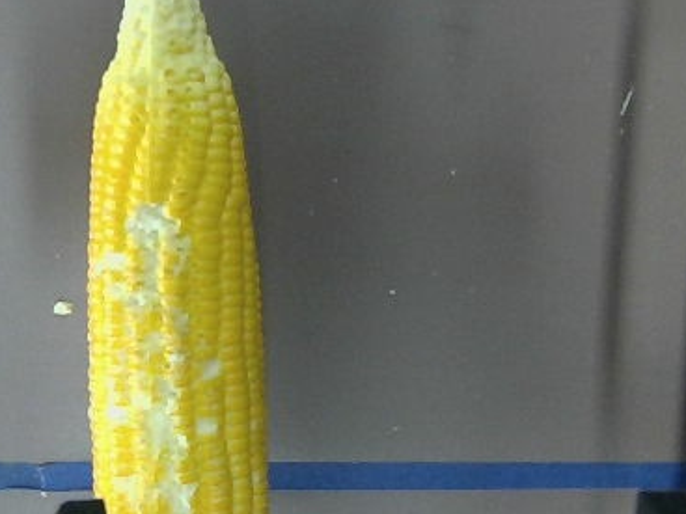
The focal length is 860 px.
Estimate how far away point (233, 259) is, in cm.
24.1
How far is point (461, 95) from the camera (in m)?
0.287
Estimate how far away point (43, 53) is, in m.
0.266
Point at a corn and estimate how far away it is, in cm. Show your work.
Location: (178, 416)
Opposite edges: (88, 282), (258, 279)
Size in pixels = sqrt((258 - 88)^2 + (282 - 279)^2) = 170 px
Actual size: about 4.7 cm
Depth = focal length * actual size / size in pixels = 860 * 4.7 / 170 = 23.8 cm
